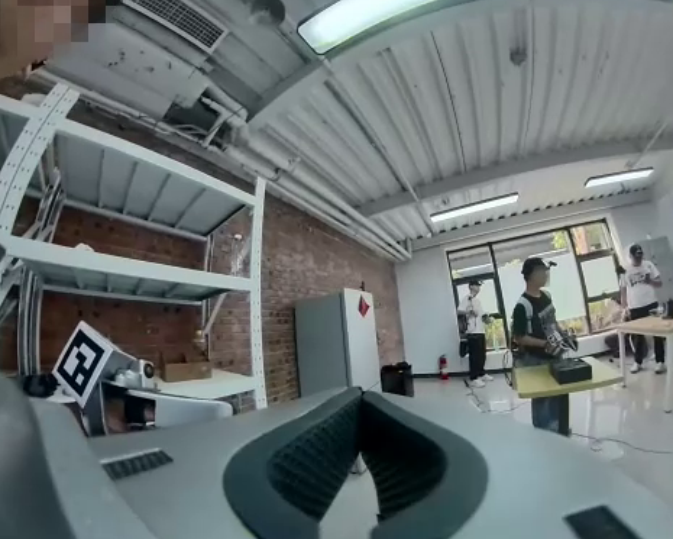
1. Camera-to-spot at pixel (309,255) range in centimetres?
Depth: 234 cm.
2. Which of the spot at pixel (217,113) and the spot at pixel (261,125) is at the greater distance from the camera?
Probably the spot at pixel (261,125).
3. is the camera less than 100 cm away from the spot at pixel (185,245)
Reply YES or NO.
NO
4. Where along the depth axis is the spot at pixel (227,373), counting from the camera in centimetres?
Somewhere near 93 cm.
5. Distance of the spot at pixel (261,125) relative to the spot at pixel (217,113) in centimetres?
Close to 34 cm.
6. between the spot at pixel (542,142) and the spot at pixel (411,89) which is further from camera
My answer is the spot at pixel (542,142).
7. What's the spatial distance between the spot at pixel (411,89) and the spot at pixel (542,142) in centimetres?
168 cm
